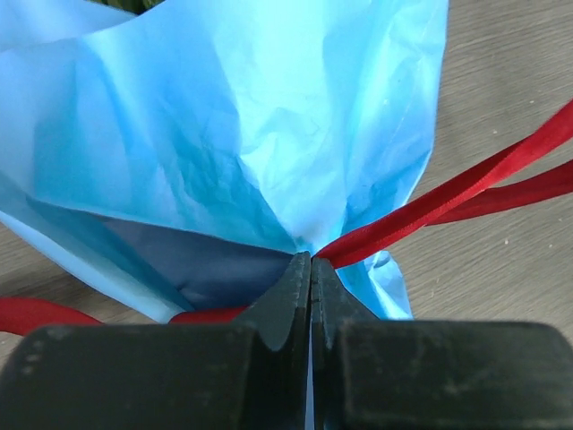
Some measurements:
point (5,98) camera depth (m):
0.140
Distance (point (216,203), point (5,98)) (m):
0.079
point (95,77) depth (m):
0.142
depth separation point (216,203) to point (469,116) (m):
0.119
estimated depth of point (8,365) (m):
0.035
point (172,210) depth value (m):
0.156
range to point (466,69) (m):
0.271
true distance point (8,365) to point (172,210) (m):
0.124
